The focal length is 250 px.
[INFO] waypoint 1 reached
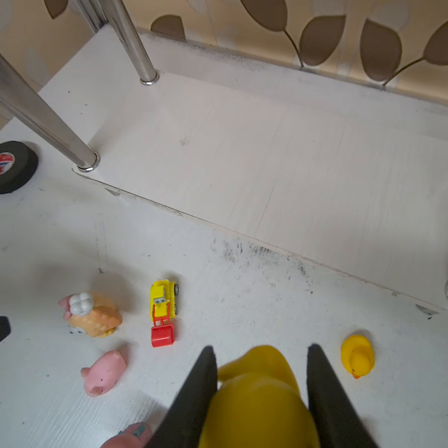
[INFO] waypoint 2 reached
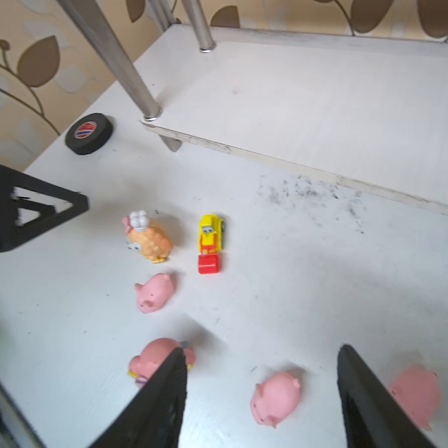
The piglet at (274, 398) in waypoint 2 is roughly 40 millimeters across.
